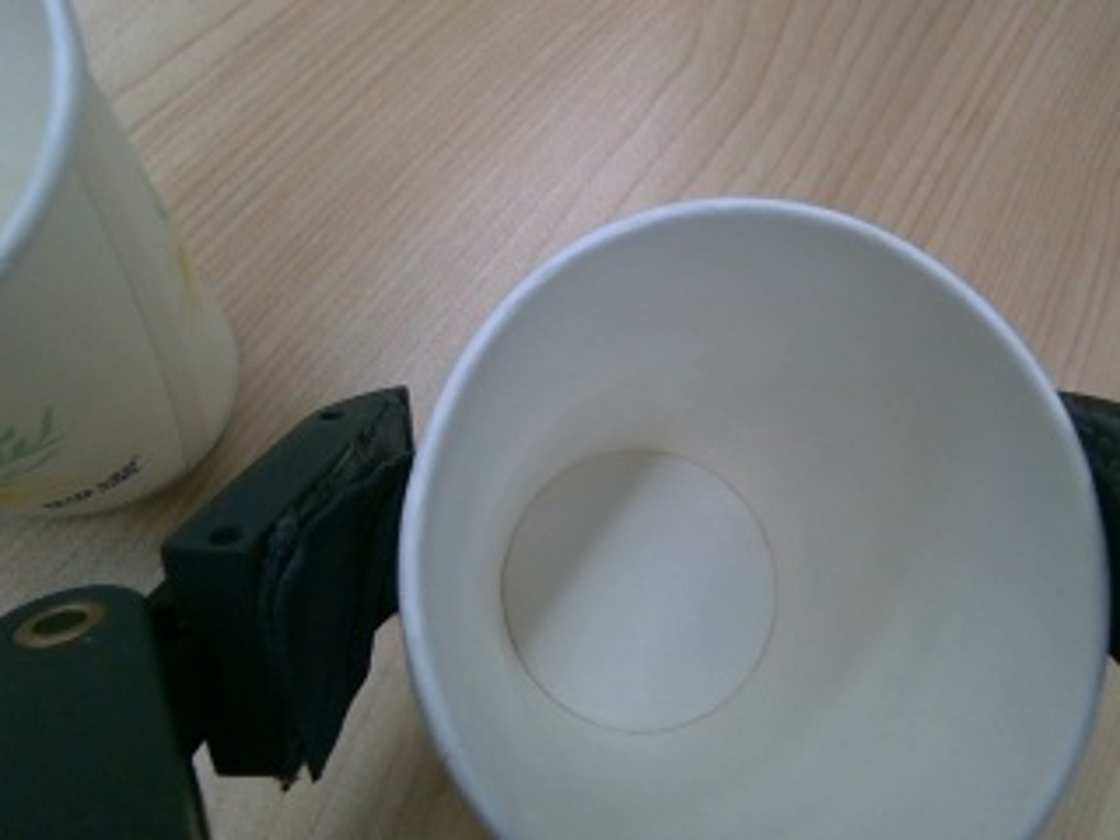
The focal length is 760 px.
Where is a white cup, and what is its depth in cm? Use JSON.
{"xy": [754, 568], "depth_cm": 13.7}
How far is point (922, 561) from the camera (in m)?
0.097
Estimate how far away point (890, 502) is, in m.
0.102
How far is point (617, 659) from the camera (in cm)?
13.3
